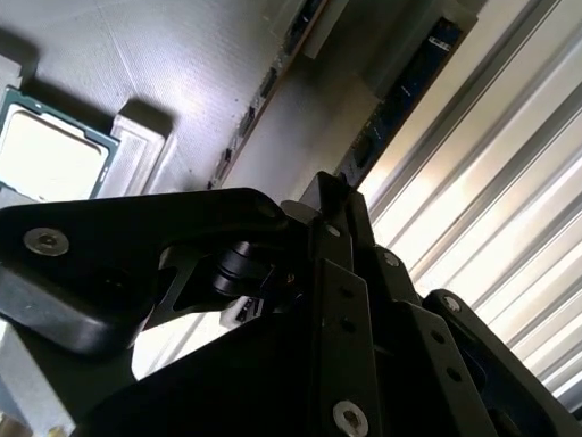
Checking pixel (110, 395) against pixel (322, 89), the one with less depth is pixel (110, 395).
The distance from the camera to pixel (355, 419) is 62 mm.
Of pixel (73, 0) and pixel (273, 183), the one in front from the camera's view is pixel (73, 0).
